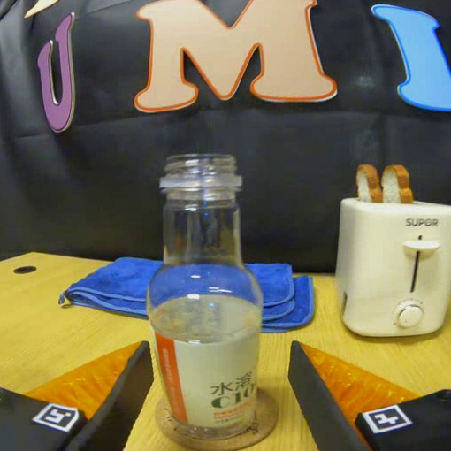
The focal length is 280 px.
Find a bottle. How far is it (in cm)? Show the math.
Pixel: (205, 294)
Endpoints: (147, 296), (261, 296)
Size in the image = 261 - 147 = 114 px
Physical size ~ 5.5 cm
Distance = focal length * physical size / size in the image = 280 * 5.5 / 114 = 13.5 cm
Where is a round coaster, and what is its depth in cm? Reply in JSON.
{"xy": [252, 435], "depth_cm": 14.8}
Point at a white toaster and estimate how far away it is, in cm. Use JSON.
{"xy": [398, 236], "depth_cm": 24.2}
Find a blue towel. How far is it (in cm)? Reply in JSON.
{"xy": [110, 289], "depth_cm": 39.3}
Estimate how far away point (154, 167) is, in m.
0.53
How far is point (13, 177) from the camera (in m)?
0.64
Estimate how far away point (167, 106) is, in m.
0.49
